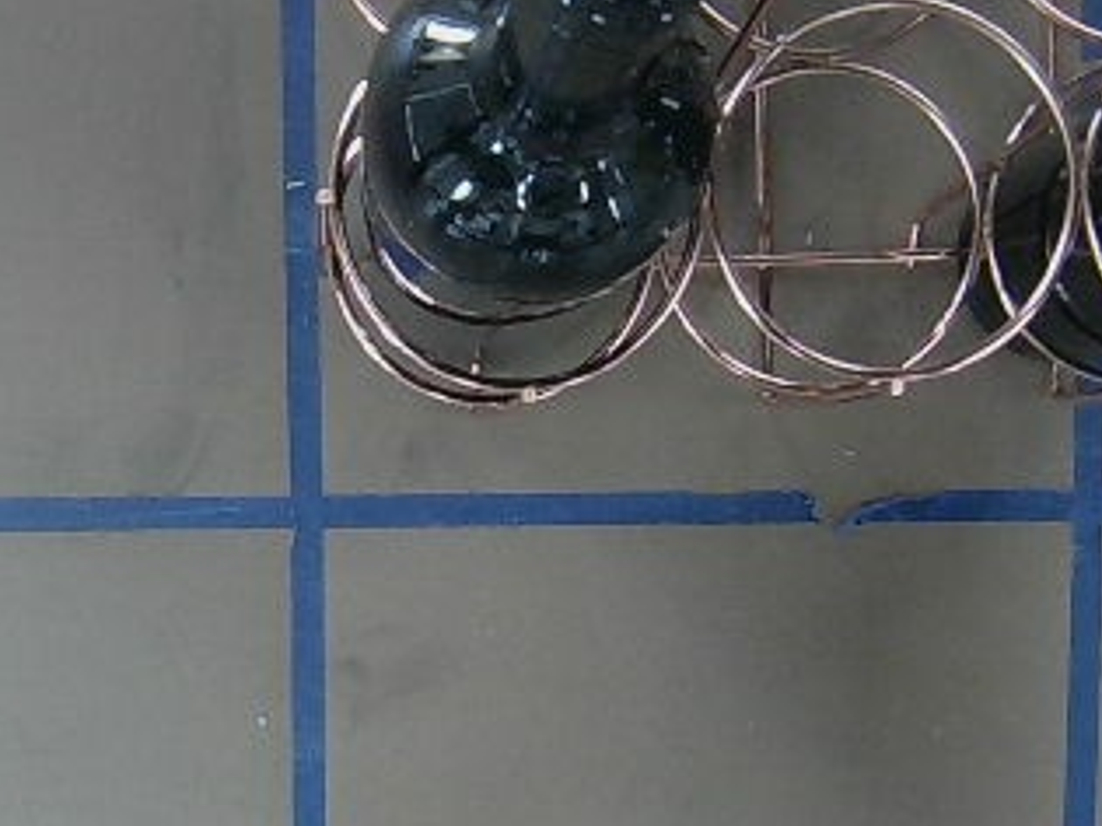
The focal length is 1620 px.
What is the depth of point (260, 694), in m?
0.491
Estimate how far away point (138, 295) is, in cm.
48.0
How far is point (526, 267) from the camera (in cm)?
32.2
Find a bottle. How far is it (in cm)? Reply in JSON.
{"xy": [540, 96], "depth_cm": 28.2}
